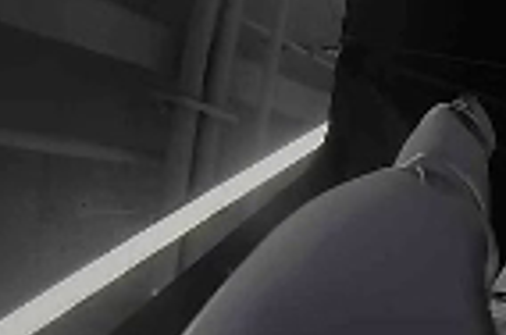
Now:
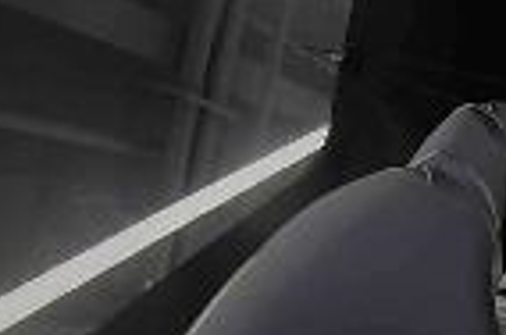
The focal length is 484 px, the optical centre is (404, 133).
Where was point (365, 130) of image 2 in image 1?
[364, 124]
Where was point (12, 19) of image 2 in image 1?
[8, 37]
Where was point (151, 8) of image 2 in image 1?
[146, 17]
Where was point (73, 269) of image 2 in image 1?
[78, 282]
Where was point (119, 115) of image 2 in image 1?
[119, 126]
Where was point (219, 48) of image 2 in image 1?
[216, 51]
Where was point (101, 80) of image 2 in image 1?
[100, 92]
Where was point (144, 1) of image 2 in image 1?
[139, 10]
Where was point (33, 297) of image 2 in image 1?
[41, 313]
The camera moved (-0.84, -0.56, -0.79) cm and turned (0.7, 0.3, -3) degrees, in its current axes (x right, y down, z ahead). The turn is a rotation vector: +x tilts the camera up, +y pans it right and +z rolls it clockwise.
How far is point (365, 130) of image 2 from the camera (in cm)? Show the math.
Same point in image 1: (364, 124)
Lens distortion: small
With the camera's turn undone = (364, 124) rotated by (-0.7, -0.3, 3) degrees = (362, 128)
Parallax in x = 362 − 365 = -3 px, too small to triangulate
Depth ≈ 162.4 cm
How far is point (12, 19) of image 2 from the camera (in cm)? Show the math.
Same point in image 1: (8, 37)
Lens distortion: too large to triangulate
Depth ≈ 163.5 cm
